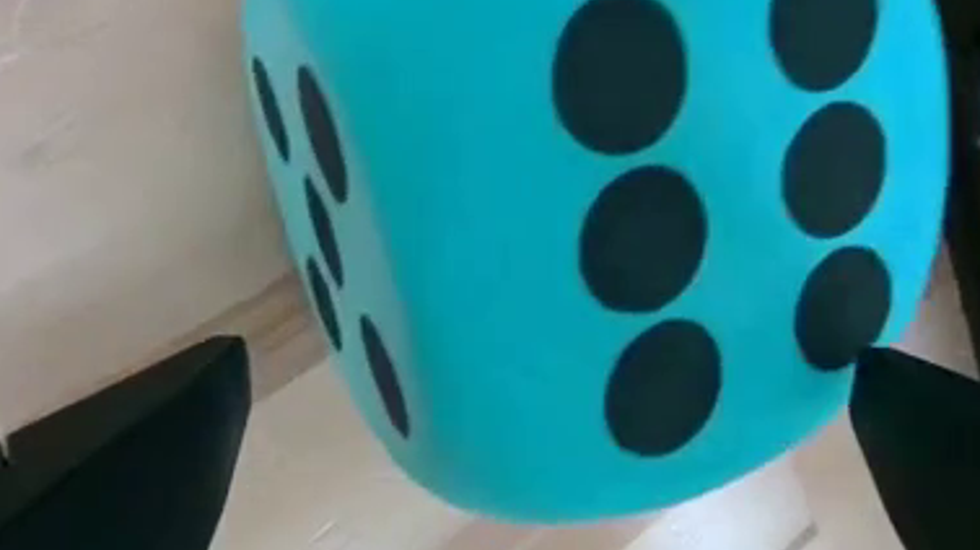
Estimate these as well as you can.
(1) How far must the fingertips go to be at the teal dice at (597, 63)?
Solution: 4.3 cm
